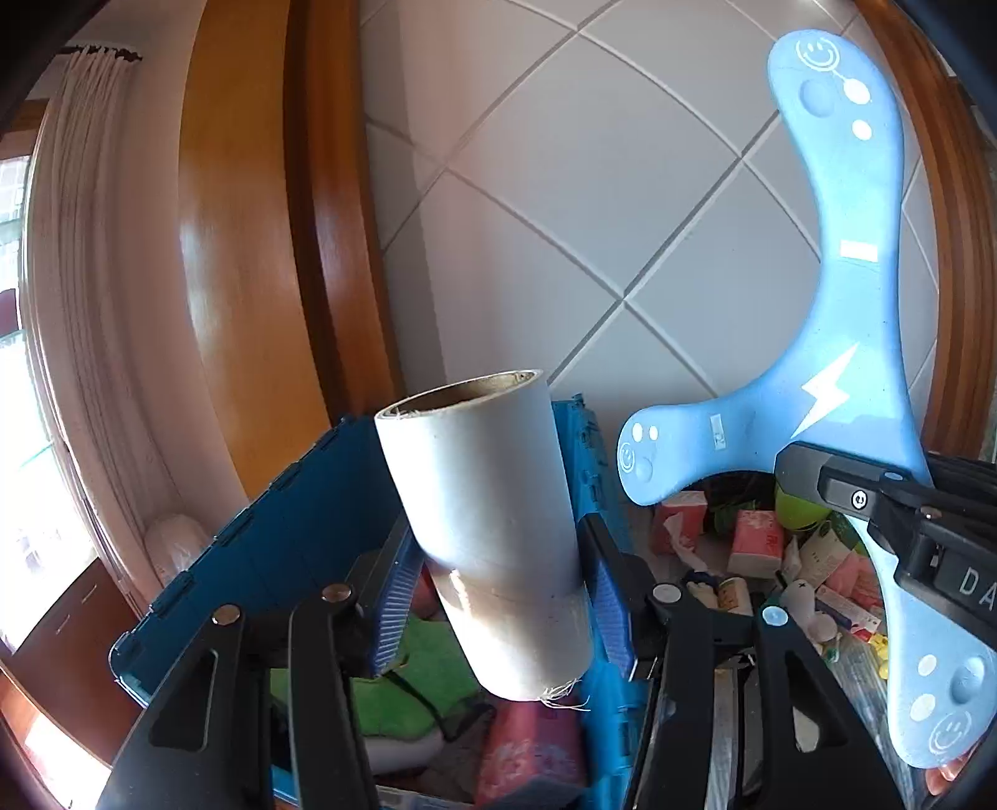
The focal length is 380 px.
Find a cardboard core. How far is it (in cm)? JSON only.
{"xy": [486, 529], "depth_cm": 8.6}
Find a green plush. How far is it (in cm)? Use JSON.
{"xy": [389, 710], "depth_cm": 23.7}
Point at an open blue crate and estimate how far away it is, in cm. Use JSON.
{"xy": [261, 548], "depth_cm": 36.6}
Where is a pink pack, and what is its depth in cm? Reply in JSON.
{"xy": [529, 741], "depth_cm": 19.4}
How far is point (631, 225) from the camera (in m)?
0.60
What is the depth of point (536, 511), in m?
0.09
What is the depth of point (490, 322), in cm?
69.8
